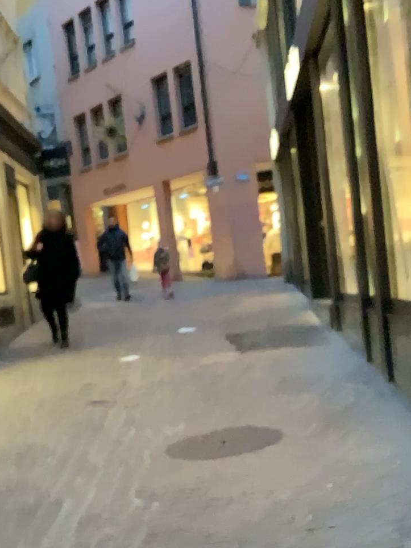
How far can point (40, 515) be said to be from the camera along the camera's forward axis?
4294mm

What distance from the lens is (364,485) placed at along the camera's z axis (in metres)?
4.08

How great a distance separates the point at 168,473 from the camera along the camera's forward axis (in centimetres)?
475

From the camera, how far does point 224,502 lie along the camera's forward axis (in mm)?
4120
